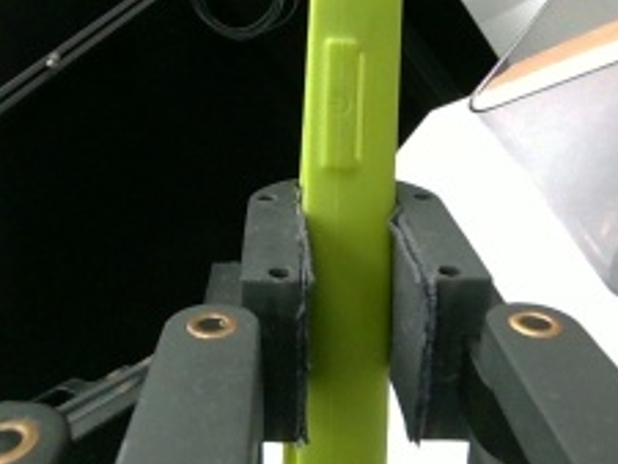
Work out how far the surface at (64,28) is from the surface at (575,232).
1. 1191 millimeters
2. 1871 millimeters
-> 1.
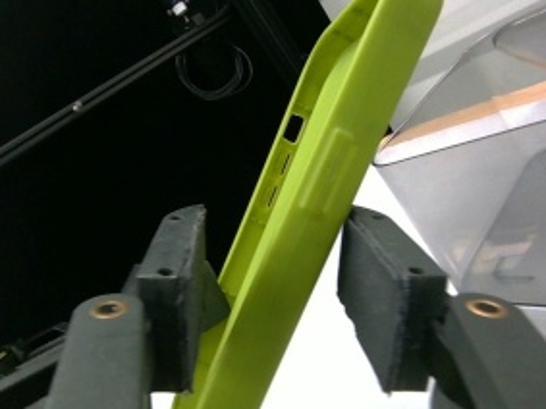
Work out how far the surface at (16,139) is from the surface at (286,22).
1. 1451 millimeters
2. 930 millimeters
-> 2.
